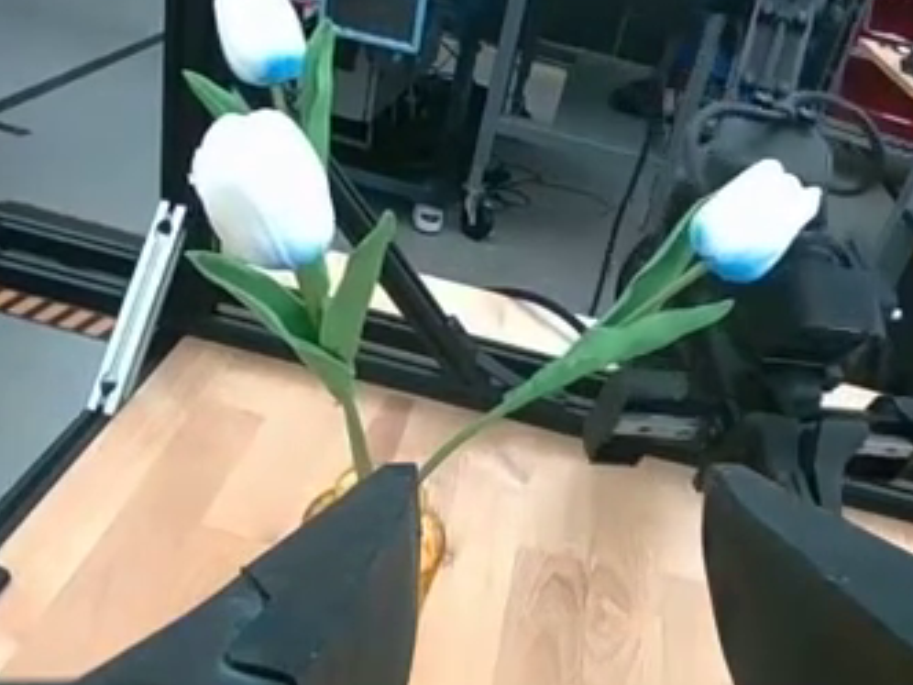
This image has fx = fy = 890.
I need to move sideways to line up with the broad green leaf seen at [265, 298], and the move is eight centimetres left.
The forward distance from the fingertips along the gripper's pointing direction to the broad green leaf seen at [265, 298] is seventeen centimetres.
